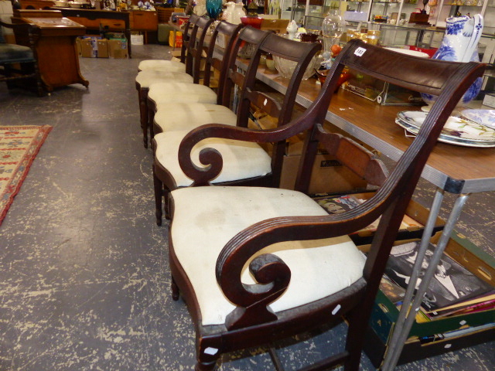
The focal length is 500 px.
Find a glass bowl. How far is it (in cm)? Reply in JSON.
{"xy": [291, 65], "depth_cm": 214.4}
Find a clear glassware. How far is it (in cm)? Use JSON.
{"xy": [332, 32], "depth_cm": 241.0}
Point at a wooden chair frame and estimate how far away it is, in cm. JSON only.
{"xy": [247, 101], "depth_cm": 216.9}
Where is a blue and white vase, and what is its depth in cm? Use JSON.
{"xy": [460, 49], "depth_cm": 166.8}
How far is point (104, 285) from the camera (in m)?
2.081
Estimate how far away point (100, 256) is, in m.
2.245
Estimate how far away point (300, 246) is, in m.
1.498
